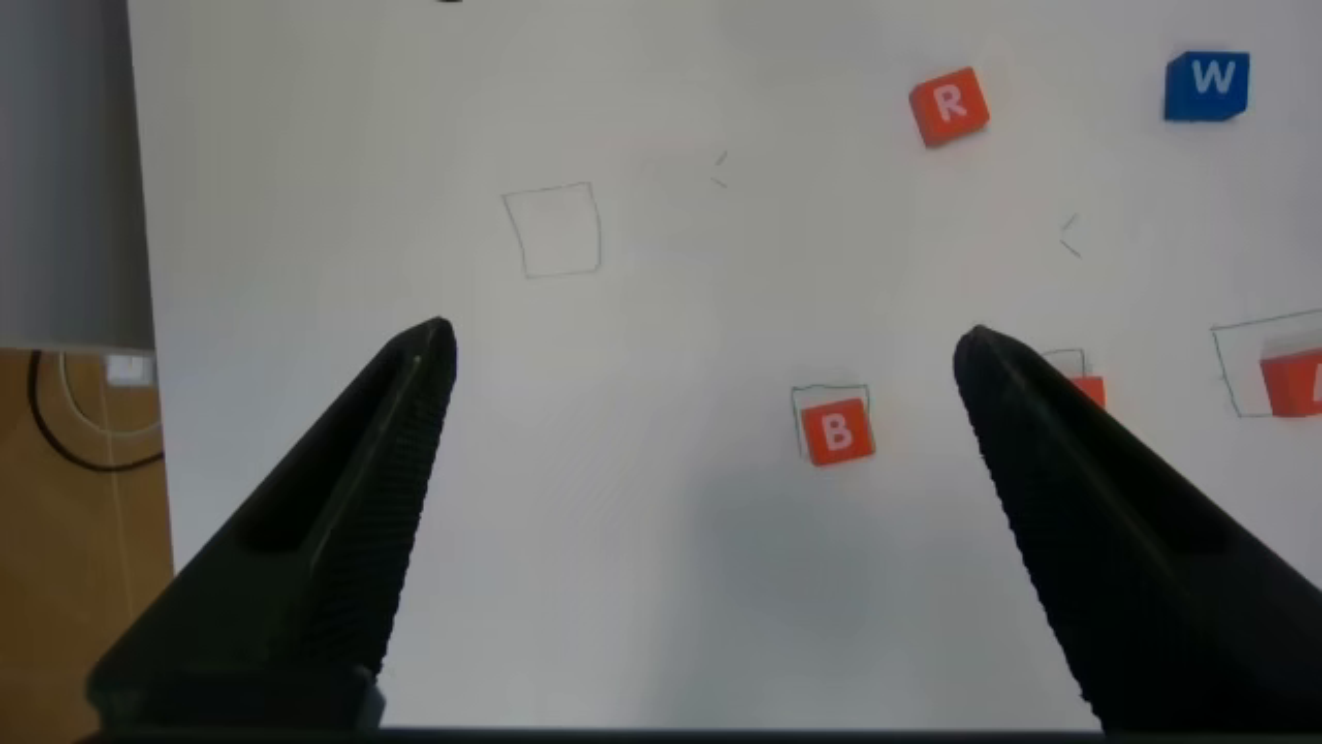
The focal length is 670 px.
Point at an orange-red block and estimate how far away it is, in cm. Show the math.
Position in the image: (1292, 373)
Edge pixels: (1290, 357), (1302, 415)
Span in the image = √((1302 - 1290)² + (415 - 357)²) = 59 px
Physical span ≈ 3.0 cm
Depth = focal length · physical span / span in the image = 670 · 3.0 / 59 = 34.1 cm
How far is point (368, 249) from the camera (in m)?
0.37
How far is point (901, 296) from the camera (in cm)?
34.9
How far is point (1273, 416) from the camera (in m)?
0.33
